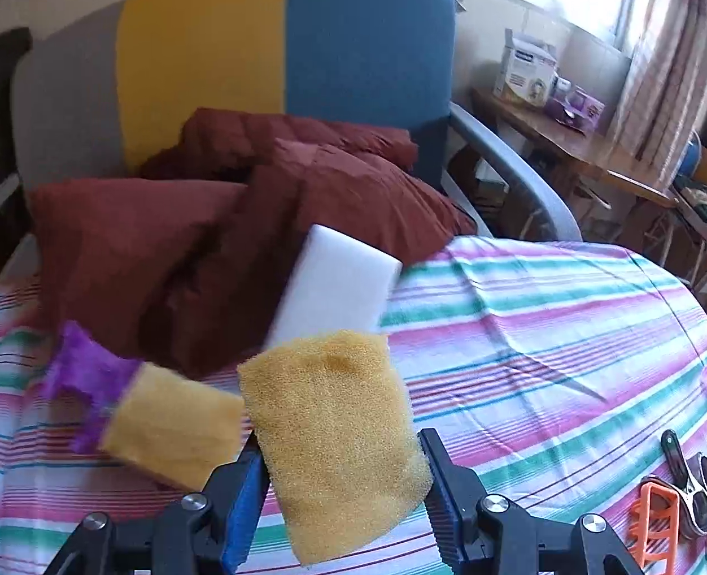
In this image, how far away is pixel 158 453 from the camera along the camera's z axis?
0.435 feet

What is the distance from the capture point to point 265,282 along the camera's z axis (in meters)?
0.20

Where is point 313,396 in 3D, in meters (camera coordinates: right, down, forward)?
(-0.012, 0.033, 0.102)

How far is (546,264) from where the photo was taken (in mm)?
319

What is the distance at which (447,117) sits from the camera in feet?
2.17

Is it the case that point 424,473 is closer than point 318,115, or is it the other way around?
point 424,473

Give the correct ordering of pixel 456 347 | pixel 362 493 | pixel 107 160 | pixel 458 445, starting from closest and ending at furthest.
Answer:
pixel 362 493 → pixel 458 445 → pixel 456 347 → pixel 107 160

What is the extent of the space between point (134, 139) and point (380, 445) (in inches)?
30.30

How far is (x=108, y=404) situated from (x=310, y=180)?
18.9 centimetres

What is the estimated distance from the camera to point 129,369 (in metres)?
0.18

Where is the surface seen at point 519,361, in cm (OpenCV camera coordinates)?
(12.4, 5.2, 23.3)

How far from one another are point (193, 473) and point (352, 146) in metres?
0.45

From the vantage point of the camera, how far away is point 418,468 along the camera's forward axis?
0.09 meters

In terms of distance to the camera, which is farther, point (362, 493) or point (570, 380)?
point (570, 380)

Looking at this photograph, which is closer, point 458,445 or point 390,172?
point 458,445

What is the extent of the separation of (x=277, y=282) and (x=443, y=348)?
0.403ft

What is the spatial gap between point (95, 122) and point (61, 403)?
67.4cm

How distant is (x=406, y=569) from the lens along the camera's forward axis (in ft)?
0.44

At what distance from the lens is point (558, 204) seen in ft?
1.50

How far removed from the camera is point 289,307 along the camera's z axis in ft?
0.60

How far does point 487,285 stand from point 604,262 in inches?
8.14

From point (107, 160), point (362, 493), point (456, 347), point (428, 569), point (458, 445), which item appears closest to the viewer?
point (362, 493)

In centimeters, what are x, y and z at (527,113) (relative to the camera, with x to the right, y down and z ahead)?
(44.8, -47.1, 74.2)
